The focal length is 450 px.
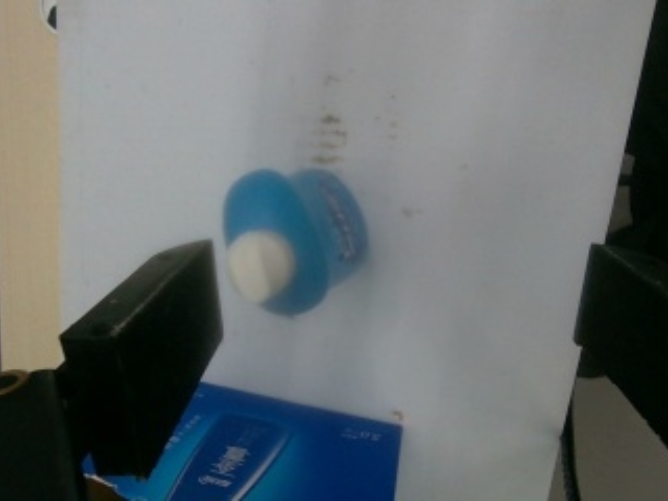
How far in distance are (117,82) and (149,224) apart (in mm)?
135

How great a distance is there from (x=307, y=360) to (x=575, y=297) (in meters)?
0.242

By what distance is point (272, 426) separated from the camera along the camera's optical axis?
393 millimetres

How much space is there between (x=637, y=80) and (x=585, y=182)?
8.5 centimetres

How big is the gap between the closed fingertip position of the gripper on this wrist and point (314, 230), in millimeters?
140

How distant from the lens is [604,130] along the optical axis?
0.346 meters

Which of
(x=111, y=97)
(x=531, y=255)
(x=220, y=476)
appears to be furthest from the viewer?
(x=111, y=97)

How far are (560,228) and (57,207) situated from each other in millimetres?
478

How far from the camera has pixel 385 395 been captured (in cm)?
41.7

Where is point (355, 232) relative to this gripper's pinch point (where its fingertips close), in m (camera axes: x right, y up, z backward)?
(0.005, 0.022, -0.288)

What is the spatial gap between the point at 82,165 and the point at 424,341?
1.210ft

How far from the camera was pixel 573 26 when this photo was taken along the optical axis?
34.0 cm

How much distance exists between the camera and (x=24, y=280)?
0.488 metres

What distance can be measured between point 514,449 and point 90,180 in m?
0.474

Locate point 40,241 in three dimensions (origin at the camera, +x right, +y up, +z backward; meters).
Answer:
(-0.303, 0.010, -0.477)

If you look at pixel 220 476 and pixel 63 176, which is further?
pixel 63 176

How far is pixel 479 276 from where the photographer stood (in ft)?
1.258

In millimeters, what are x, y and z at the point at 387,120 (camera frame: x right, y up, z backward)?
(46, 111, -381)

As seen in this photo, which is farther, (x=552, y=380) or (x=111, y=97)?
(x=111, y=97)

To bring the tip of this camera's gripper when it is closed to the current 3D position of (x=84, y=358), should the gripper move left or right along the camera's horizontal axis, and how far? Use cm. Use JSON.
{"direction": "left", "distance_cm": 5.1}

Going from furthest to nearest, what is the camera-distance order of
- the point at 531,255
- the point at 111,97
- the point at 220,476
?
1. the point at 111,97
2. the point at 531,255
3. the point at 220,476

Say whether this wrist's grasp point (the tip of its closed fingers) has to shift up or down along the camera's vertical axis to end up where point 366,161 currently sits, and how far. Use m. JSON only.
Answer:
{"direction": "up", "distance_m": 0.083}

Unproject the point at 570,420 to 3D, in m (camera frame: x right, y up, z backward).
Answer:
(0.210, -0.150, -0.389)

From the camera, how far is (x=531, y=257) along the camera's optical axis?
0.372 metres

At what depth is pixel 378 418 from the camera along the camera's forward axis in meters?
0.422

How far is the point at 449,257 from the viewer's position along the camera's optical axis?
38.7cm

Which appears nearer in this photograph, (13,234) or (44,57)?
(44,57)
